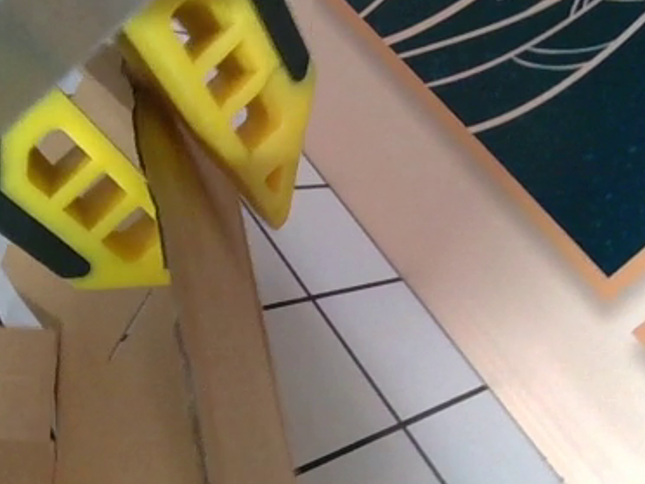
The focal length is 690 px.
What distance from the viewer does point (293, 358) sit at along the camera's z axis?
0.398m

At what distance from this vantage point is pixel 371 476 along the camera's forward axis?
36.5cm

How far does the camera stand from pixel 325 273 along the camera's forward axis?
0.476 m

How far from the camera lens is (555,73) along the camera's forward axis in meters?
0.438

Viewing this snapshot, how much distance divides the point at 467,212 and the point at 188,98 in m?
0.380

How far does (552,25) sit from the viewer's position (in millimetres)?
437

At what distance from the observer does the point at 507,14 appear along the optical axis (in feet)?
1.495

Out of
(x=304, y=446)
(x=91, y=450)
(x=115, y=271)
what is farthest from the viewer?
(x=304, y=446)

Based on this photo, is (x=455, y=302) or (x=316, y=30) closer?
(x=455, y=302)

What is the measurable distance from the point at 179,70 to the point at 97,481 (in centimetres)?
21.3

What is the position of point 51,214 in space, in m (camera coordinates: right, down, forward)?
(-0.050, -0.005, 0.124)

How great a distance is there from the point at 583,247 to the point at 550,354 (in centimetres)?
7.2

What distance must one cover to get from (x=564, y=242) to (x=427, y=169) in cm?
11.0

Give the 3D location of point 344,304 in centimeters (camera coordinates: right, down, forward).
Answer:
(1.4, 4.2, 46.1)

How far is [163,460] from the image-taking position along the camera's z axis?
0.943 ft

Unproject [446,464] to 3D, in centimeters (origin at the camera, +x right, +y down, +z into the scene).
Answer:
(7.3, 13.1, 40.3)

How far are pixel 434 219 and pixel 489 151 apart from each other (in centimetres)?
6.1

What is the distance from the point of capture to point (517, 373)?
1.526 ft

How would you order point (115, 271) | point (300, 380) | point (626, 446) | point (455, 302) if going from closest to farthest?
point (115, 271) < point (300, 380) < point (626, 446) < point (455, 302)

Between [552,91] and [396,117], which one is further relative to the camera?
[396,117]

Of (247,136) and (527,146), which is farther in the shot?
(527,146)

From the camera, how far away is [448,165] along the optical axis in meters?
0.490

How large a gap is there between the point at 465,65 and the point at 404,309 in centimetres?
16.9
